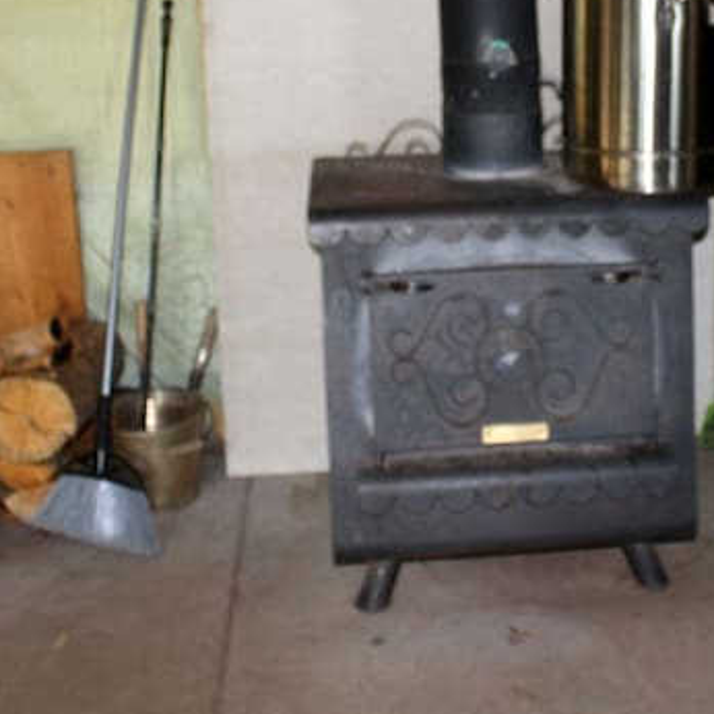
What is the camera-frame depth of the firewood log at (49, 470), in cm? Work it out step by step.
Opposite edges: (91, 419), (12, 517)
Real span across the line of sight ≈ 25.9 cm
Apparent span = sqrt((91 - 12)^2 + (517 - 419)^2) = 126 px
Focal length ≈ 1270 px
Depth = focal length * real span / apparent span = 1270 * 25.9 / 126 = 261.1 cm
